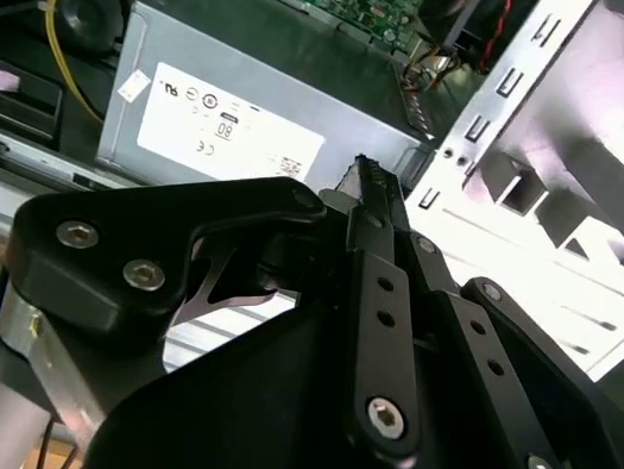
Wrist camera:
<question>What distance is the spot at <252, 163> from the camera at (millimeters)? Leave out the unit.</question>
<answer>223</answer>
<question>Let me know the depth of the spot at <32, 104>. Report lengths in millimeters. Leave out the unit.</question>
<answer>220</answer>
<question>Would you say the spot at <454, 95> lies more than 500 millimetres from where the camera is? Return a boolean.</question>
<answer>false</answer>
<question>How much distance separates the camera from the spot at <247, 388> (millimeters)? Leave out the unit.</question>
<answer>70</answer>
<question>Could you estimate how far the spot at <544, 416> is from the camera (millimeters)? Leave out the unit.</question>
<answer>96</answer>
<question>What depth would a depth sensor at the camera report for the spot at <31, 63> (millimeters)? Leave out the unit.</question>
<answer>305</answer>
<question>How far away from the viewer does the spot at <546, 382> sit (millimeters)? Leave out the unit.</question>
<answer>98</answer>
